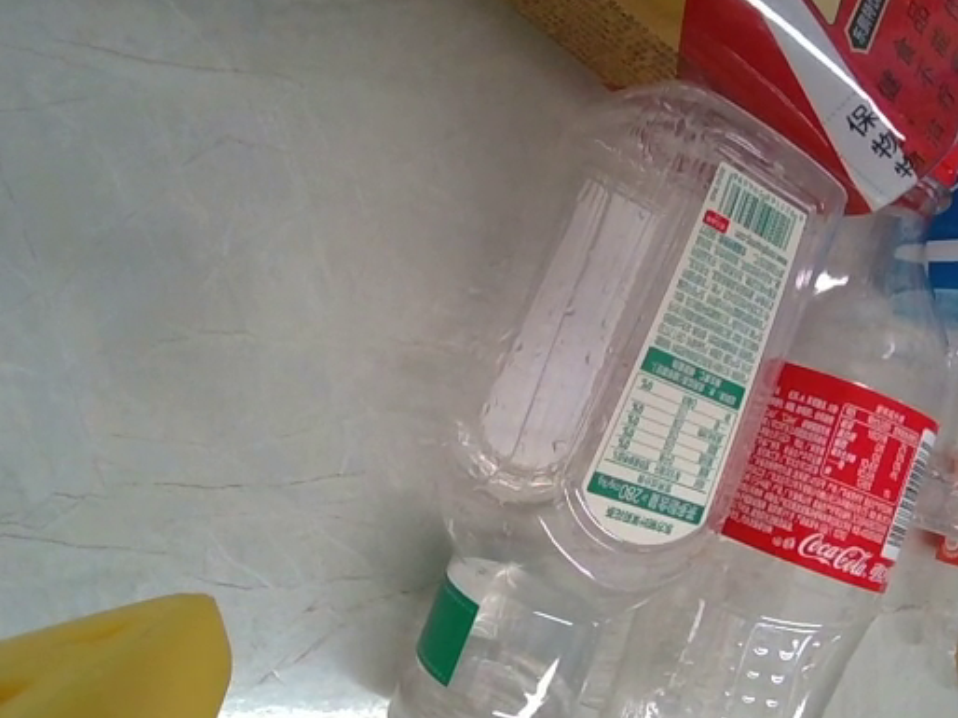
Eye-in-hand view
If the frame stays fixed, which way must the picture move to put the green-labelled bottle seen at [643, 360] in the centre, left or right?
left
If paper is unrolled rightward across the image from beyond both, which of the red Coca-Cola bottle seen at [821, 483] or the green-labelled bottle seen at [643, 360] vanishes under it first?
the green-labelled bottle
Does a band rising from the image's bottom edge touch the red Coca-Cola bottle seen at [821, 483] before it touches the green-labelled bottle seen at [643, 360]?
yes
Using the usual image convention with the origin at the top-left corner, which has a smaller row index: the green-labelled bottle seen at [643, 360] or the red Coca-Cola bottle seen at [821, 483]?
the green-labelled bottle
